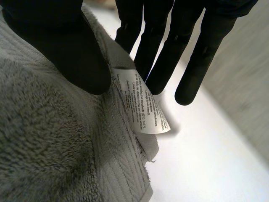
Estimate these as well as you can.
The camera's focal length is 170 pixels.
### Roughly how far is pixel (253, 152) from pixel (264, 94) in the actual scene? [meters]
about 0.200 m

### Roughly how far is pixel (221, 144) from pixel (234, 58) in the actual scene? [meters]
about 0.322 m

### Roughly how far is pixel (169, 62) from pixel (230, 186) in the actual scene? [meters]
about 0.351 m

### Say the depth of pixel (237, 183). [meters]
about 0.373 m

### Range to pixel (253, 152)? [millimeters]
about 559 mm

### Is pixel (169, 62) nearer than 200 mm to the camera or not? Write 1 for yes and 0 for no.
1

